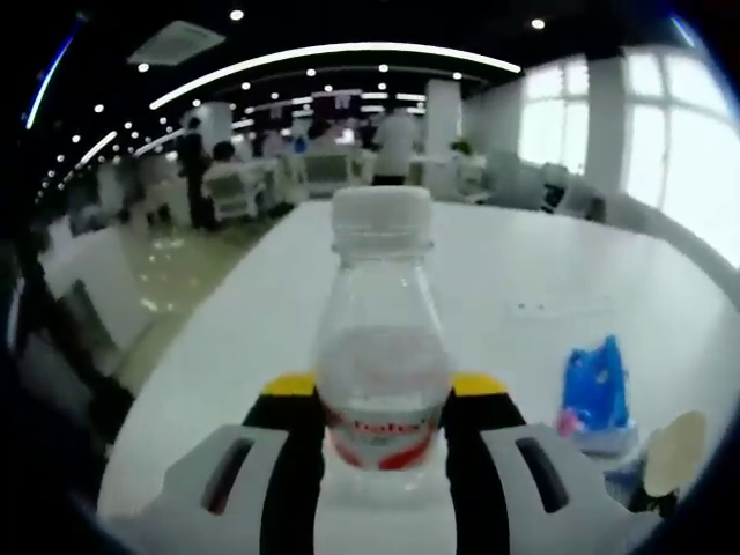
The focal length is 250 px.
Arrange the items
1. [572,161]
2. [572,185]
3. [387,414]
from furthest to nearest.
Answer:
[572,161] → [572,185] → [387,414]

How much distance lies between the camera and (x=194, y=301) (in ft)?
4.97

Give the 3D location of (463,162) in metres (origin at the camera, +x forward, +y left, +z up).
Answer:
(2.743, -1.038, 1.378)

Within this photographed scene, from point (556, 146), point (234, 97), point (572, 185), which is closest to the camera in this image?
point (572, 185)

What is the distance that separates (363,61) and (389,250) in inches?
214.61

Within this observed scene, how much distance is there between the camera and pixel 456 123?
439.6 centimetres

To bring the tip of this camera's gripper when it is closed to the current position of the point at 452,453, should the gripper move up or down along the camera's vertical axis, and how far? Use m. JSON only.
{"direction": "down", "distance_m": 0.019}

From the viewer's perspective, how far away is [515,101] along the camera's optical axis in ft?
10.24

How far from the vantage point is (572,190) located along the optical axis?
5.182 ft

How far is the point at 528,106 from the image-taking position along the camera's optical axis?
2820 mm

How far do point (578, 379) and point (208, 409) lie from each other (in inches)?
14.85

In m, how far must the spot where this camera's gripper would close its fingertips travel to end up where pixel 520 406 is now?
0.17

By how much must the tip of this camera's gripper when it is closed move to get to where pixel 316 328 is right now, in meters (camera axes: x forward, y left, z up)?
(0.158, 0.073, -0.017)

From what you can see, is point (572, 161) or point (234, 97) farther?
point (234, 97)

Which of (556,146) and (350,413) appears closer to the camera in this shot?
(350,413)

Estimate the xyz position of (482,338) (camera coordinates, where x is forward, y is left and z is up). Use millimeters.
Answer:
(268, -122, -78)

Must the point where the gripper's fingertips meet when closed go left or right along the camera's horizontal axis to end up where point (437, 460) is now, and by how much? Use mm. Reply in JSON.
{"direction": "right", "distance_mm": 47}

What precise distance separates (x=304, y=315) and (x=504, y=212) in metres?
0.76

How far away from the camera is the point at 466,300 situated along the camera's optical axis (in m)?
0.34

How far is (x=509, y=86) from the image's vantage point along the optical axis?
3140mm

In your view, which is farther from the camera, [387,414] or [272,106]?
[272,106]

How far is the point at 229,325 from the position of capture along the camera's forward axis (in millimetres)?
274

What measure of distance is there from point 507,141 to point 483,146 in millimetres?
742

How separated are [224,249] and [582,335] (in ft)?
9.50

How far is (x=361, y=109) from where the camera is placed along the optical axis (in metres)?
2.42

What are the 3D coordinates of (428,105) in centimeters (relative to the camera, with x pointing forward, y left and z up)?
(422.3, -100.9, 348.2)
